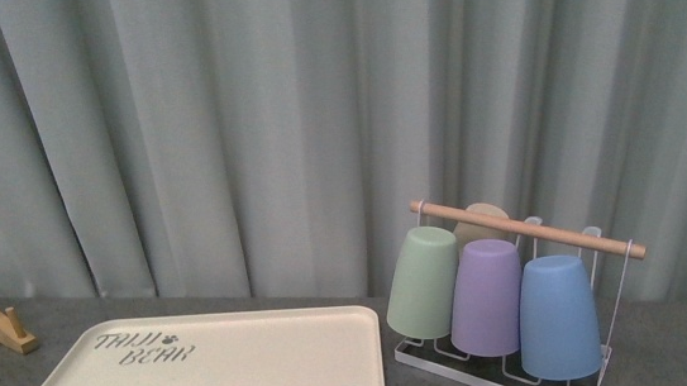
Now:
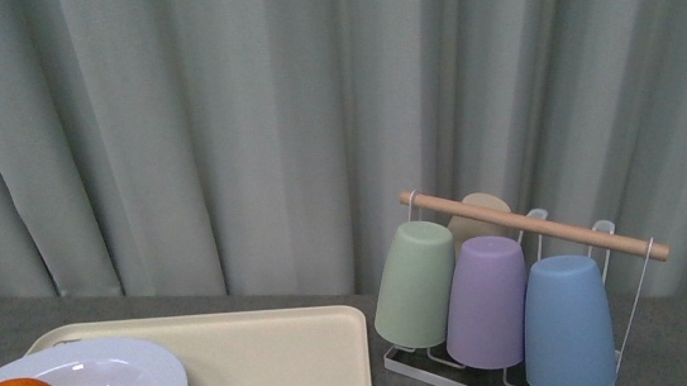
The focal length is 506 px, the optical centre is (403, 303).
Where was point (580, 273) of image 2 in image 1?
[567, 269]
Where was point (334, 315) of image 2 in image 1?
[349, 314]
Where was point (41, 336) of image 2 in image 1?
[86, 330]
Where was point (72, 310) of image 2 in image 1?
[112, 309]
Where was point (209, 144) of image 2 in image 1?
[239, 159]
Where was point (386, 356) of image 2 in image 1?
[397, 349]
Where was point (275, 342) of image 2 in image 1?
[295, 337]
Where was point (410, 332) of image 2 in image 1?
[418, 325]
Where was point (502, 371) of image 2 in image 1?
[501, 361]
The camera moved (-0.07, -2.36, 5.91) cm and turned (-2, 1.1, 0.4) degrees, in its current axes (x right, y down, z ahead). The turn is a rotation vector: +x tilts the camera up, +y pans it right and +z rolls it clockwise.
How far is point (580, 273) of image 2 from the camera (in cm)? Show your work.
Match in image 1: (567, 269)
Lens distortion: small
With the camera's turn undone = (567, 269) rotated by (2, -1.1, -0.4) degrees = (556, 250)
Disparity in x = 556 - 580 = -24 px
Pixels from centre = 556 - 403 = 153 px
Depth = (focal length × move right - pixels from centre × move ahead) / disparity = (506 × (-0.07) - 153 × 5.91) / (-24) = (-35.42 - 904.23) / (-24) = -939.65 / (-24) = 39.2 cm
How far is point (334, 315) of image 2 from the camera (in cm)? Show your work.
Match in image 1: (349, 314)
Lens distortion: small
With the camera's turn undone = (349, 314) rotated by (2, -1.1, -0.4) degrees = (339, 297)
Disparity in y = 297 - 315 = -18 px
Pixels from centre = 297 - 303 = -6 px
Depth = (focal length × move down - pixels from centre × move ahead) / disparity = (506 × (-2.36) - (-6) × 5.91) / (-18) = (-1194.16 - (-35.46)) / (-18) = -1158.7 / (-18) = 64.4 cm
